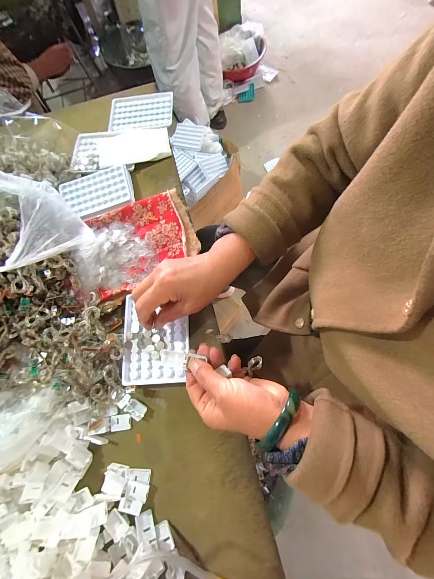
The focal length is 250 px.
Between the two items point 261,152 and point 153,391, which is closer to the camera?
point 153,391

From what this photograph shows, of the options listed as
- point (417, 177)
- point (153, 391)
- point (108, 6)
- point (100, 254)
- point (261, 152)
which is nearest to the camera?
point (417, 177)

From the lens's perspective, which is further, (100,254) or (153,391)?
(100,254)

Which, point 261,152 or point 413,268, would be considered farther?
point 261,152

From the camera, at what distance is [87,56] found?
164.9 centimetres

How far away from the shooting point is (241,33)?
1419 millimetres

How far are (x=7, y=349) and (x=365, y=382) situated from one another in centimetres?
45.4

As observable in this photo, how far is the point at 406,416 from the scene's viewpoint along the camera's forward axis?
17.6 centimetres

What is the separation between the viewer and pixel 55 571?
0.256 metres

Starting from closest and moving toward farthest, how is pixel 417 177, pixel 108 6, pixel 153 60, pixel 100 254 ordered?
pixel 417 177
pixel 100 254
pixel 153 60
pixel 108 6

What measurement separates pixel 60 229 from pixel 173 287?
206mm

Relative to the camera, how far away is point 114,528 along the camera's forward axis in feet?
0.928

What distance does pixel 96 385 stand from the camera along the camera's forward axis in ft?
1.123

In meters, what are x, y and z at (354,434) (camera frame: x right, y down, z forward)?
(0.124, 0.131, 0.224)

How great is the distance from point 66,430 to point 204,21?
4.846ft

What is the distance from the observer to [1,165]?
1.436 ft

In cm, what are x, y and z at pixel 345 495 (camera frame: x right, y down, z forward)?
(11.1, 17.8, 21.4)

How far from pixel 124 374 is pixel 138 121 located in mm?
481

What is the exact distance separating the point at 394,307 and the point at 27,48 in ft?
5.695

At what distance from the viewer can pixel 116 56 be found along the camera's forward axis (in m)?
1.465

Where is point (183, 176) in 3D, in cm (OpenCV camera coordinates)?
(-12.5, -42.2, 92.5)

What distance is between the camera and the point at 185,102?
1069 mm

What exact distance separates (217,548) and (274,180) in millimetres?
438
